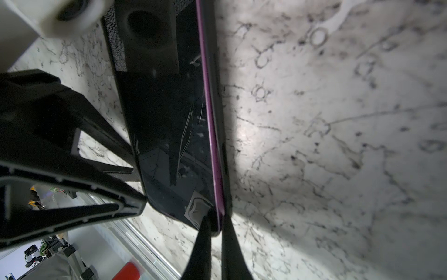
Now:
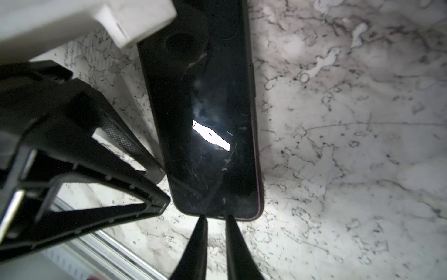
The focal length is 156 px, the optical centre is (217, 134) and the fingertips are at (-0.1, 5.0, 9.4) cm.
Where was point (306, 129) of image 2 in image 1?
[330, 123]
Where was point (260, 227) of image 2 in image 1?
[273, 252]
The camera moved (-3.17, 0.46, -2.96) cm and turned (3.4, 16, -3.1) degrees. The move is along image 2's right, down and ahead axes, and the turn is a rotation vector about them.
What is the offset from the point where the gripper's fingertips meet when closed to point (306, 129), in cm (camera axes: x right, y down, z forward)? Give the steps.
In image 1: (330, 123)
Lens distortion: small
Without the rotation = (330, 123) rotated by (-3.4, -16, 3.1) degrees = (274, 137)
Parallax in x = 274 - 306 = -32 px
Pixels from centre = 274 - 217 = 57 px
Depth = (focal length × move right - pixels from centre × move ahead) / parallax = (156 × (-3.17) - 57 × (-2.96)) / (-32) = (-494.52 - (-168.72)) / (-32) = -325.8 / (-32) = 10.2 cm
Right of the camera = (x - centre x) × depth / focal length = (306 - 217) × 10.2 / 156 = 5.8 cm
Down from the camera = (y - centre y) × depth / focal length = (129 - 134) × 10.2 / 156 = -0.3 cm
From the fingertips = (right, down, depth) - fingertips = (5.8, -0.3, 10.2) - (-0.1, 5.0, 9.4) = (5.9, -5.3, 0.8) cm
Is that point where the fingertips would close? no
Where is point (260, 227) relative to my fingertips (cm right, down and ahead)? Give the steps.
In image 1: (273, 252)
Lens distortion: small
Without the rotation = (273, 252) rotated by (-3.4, -16, 3.1) degrees = (222, 262)
Parallax in x = 222 - 260 = -38 px
Pixels from centre = 222 - 217 = 5 px
Depth = (focal length × move right - pixels from centre × move ahead) / parallax = (156 × (-3.17) - 5 × (-2.96)) / (-38) = (-494.52 - (-14.8)) / (-38) = -479.72 / (-38) = 12.6 cm
Right of the camera ≈ 3.5 cm
Down from the camera ≈ 7.0 cm
From the fingertips = (right, down, depth) - fingertips = (3.5, 7.0, 12.6) - (-0.1, 5.0, 9.4) = (3.6, 2.0, 3.2) cm
Is that point where the fingertips would close? no
